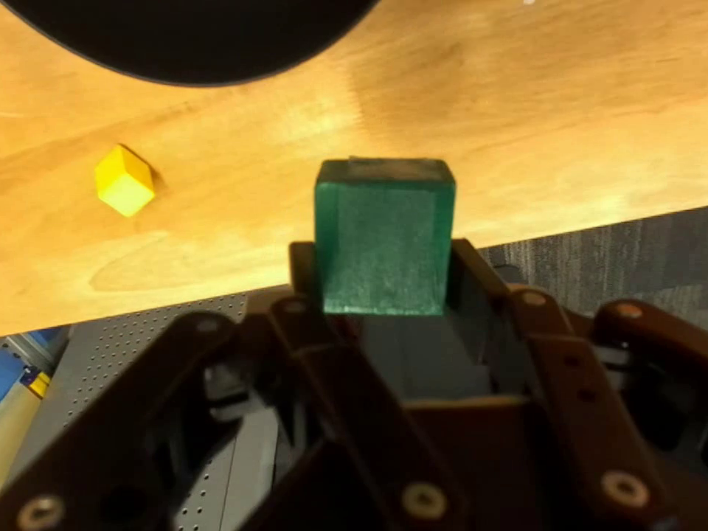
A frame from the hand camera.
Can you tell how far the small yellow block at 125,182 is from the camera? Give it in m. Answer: Depth: 0.292 meters.
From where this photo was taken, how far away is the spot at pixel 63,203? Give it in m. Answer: The spot at pixel 63,203 sits about 0.328 meters away.
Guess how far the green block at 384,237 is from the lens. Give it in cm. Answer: It's roughly 14.5 centimeters from the lens.
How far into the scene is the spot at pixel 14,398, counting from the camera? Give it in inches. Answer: Approximately 44.0 inches.
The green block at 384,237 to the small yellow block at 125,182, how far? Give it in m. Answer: Around 0.203 meters, point to point.
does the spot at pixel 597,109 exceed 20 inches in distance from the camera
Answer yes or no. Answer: No.
